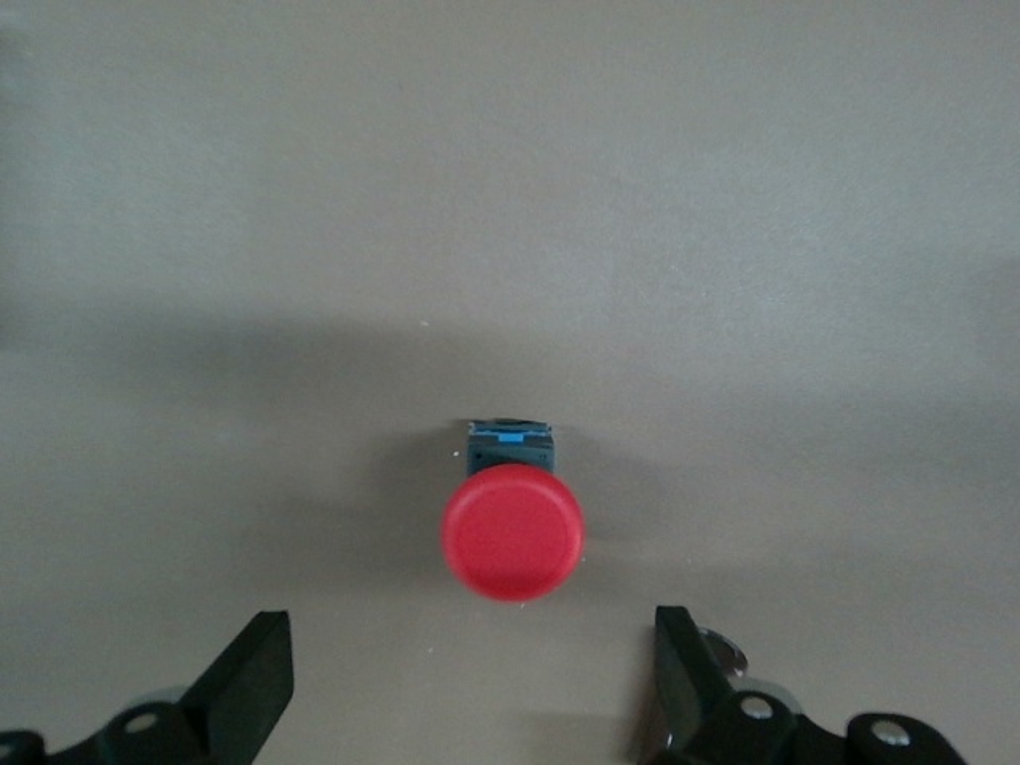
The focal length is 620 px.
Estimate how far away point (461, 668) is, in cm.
24.9
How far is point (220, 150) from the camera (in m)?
0.217
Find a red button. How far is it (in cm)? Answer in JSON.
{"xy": [510, 533], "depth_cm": 16.3}
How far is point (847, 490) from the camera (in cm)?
24.3
